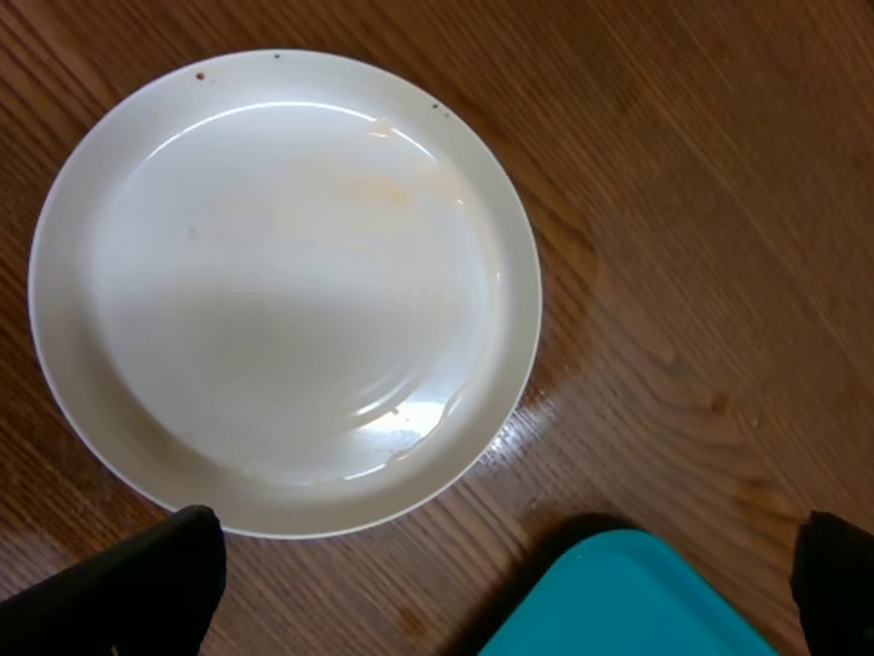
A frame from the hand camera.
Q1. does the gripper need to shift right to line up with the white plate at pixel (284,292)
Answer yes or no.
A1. no

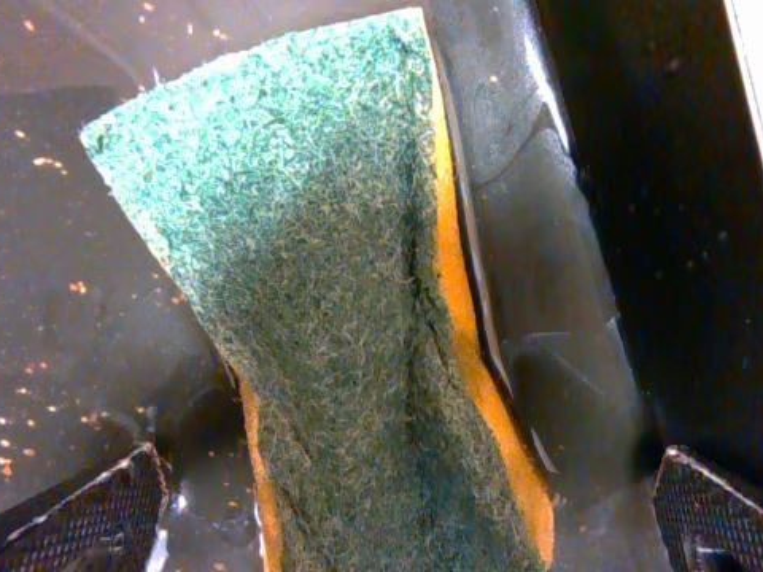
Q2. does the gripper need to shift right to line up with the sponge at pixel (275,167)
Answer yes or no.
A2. no

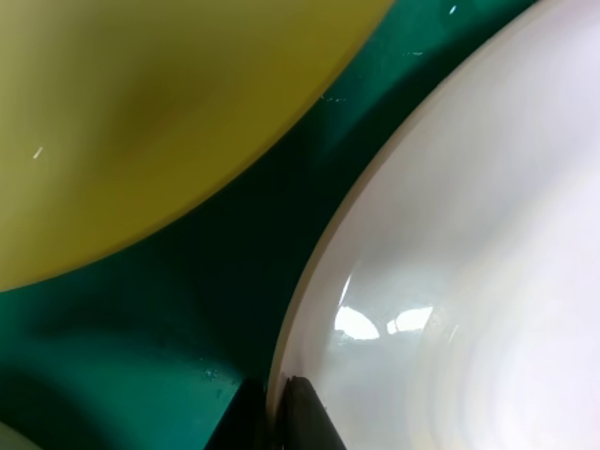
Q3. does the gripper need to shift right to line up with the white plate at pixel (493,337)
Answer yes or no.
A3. yes

